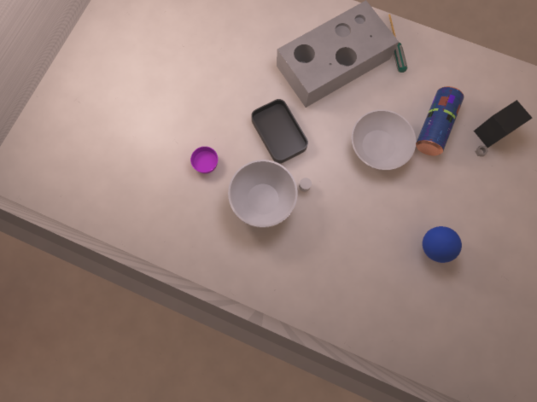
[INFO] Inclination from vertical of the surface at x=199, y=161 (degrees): 88
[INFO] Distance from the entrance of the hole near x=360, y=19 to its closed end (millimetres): 9
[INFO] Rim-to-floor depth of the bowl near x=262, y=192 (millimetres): 51
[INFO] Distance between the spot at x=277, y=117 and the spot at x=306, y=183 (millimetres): 156
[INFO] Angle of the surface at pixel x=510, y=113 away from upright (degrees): 90
